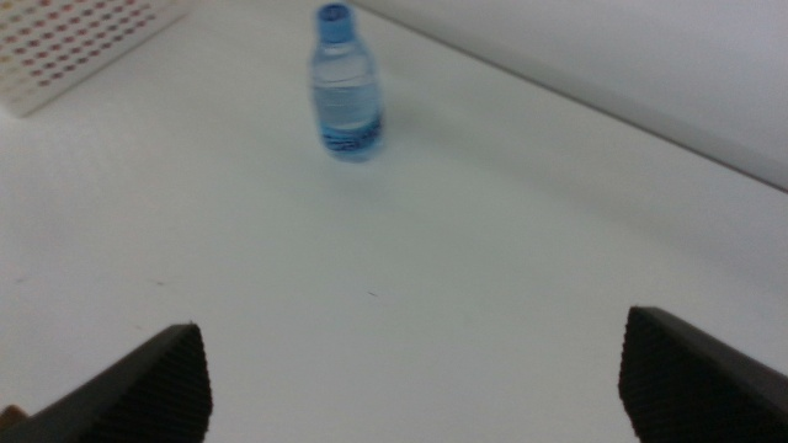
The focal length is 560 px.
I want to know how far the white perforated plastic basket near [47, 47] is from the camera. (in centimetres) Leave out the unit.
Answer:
58.4
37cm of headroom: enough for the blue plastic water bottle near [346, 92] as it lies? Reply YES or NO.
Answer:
YES.
